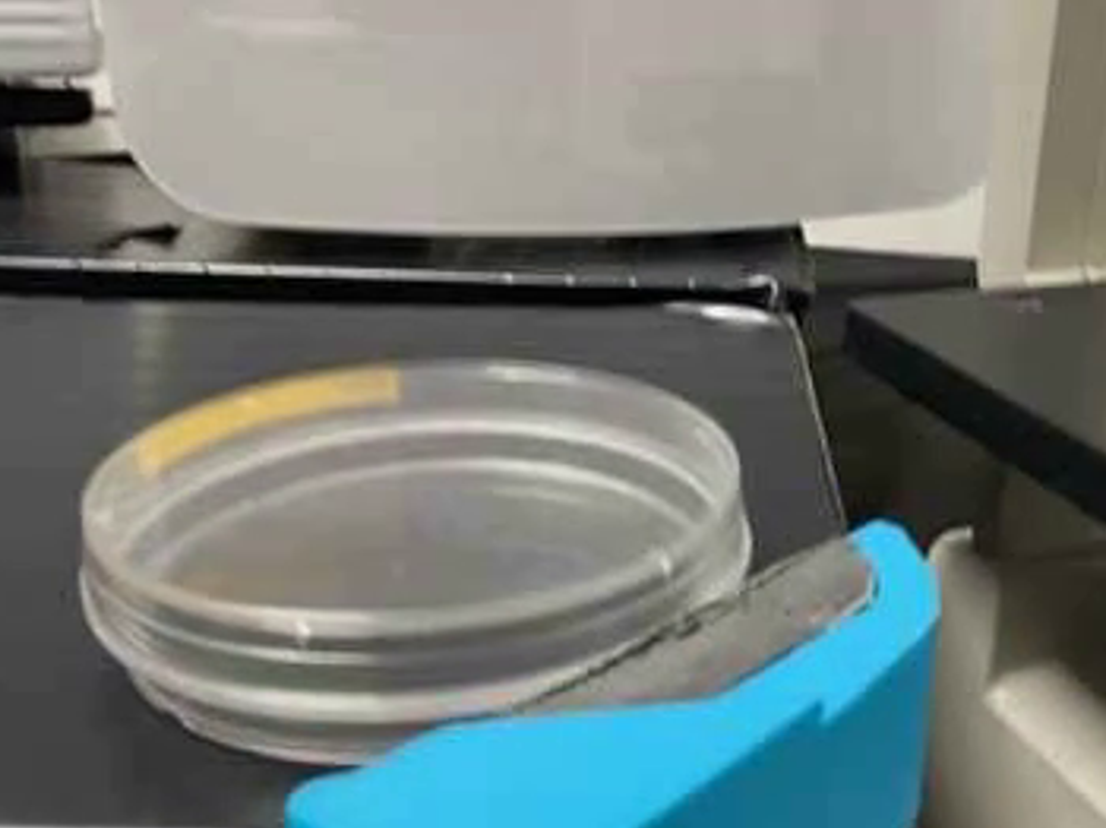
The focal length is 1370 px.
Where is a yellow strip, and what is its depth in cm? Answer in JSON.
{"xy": [364, 380], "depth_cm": 25.7}
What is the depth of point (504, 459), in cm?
25.2
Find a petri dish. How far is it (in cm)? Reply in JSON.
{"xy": [349, 560], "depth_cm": 21.5}
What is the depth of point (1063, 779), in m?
0.29
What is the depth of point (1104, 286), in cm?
31.6
